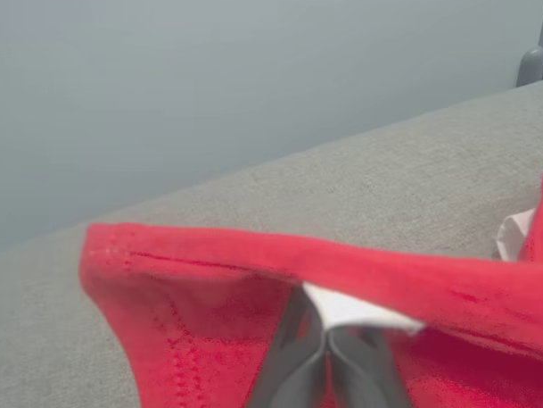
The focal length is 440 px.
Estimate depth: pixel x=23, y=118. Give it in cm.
Approx. 50.4 cm
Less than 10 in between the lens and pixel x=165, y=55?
No
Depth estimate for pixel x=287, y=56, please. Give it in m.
Approx. 0.534 m
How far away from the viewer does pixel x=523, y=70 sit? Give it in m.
Approx. 0.631 m
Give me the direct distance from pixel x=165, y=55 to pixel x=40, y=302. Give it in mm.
Approx. 331 mm
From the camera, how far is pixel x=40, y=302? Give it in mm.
Approx. 245 mm
